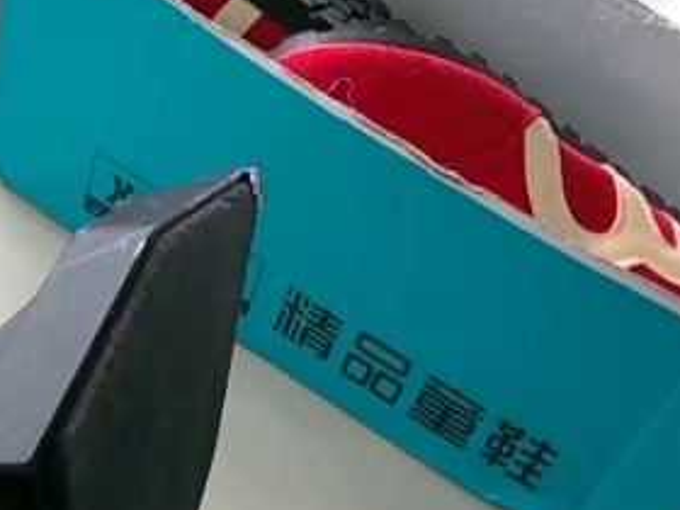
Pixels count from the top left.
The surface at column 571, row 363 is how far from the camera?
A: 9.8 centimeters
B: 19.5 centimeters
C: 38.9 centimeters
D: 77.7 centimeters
B
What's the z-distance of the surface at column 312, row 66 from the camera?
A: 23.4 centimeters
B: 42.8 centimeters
A
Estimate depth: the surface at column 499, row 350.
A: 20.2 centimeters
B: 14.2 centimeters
A
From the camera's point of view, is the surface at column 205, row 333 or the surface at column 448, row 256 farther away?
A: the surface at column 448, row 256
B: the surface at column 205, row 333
A
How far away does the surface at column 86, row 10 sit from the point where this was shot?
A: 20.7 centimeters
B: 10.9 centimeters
A
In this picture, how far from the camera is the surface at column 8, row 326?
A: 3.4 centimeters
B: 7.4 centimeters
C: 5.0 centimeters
B
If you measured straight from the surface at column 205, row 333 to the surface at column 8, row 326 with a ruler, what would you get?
2.0 centimeters
